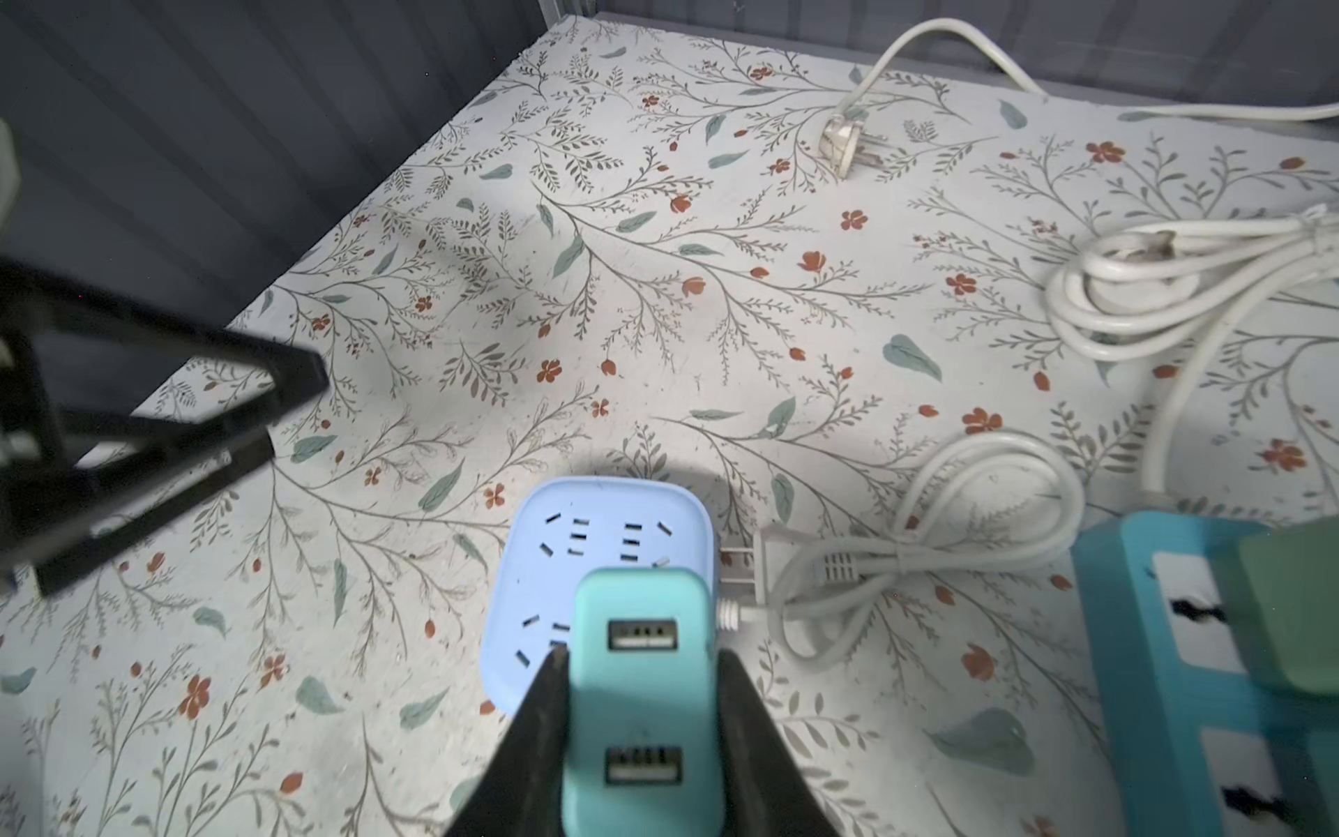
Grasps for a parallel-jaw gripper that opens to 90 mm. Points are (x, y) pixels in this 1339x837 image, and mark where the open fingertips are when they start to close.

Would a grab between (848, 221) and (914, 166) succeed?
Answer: No

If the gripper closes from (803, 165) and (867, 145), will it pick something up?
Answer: Yes

